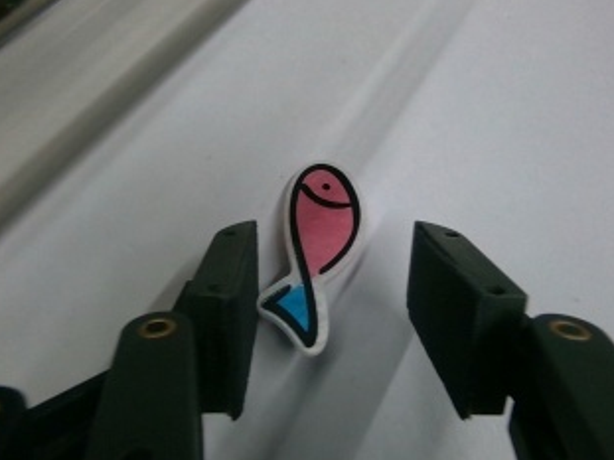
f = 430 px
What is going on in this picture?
A small flat fish-shaped piece lies on a pale, smooth surface between the two dark jaws of a gripper.
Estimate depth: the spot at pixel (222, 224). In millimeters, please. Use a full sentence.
From the look of it, the spot at pixel (222, 224) is 117 mm from the camera.
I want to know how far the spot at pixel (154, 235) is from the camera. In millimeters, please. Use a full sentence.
The distance between the camera and the spot at pixel (154, 235) comes out to 114 mm.
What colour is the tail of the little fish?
The tail is blue with a black outline.
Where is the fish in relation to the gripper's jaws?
The fish is between the two jaws.
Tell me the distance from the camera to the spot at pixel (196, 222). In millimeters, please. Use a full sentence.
The distance between the lens and the spot at pixel (196, 222) is 117 mm.
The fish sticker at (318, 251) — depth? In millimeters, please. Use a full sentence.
In this image, the depth of the fish sticker at (318, 251) is roughly 111 mm.
